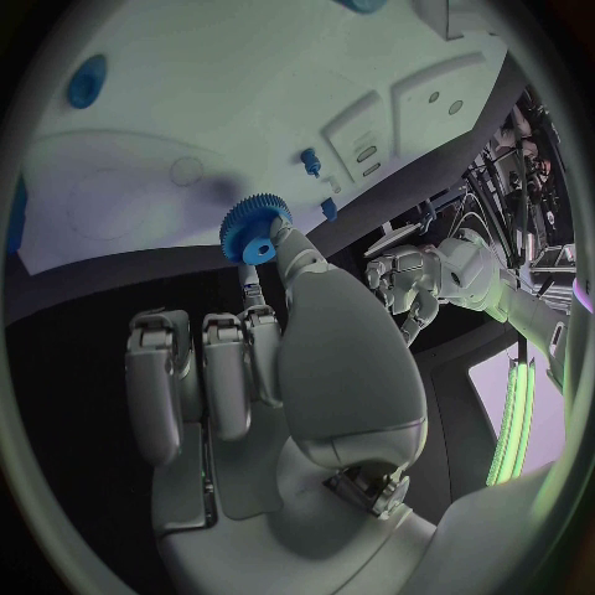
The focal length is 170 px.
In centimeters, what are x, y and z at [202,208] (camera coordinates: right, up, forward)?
(-8.4, 6.6, 13.5)

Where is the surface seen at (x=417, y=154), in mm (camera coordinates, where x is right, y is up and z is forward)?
(183, 169, 171)

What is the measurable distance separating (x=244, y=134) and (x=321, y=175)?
10.7 centimetres

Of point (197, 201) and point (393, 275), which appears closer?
point (197, 201)

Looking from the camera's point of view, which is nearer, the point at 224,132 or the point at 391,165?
the point at 224,132

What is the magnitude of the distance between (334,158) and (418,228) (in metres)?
1.534

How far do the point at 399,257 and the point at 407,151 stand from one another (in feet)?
0.411

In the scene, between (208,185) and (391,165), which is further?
(391,165)

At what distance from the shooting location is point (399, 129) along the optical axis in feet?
0.380

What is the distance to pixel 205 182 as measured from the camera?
0.364 feet

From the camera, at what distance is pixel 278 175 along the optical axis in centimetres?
14.5

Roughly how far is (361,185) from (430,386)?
8.378 feet

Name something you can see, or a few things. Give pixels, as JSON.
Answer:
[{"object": "gear", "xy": [253, 232]}, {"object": "board", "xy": [163, 112]}]

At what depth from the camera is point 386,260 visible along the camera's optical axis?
0.751 feet

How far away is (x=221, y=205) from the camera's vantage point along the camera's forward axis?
0.476 ft

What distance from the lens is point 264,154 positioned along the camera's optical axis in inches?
4.52

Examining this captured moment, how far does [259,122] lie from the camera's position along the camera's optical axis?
0.283ft

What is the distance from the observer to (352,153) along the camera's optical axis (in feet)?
0.454
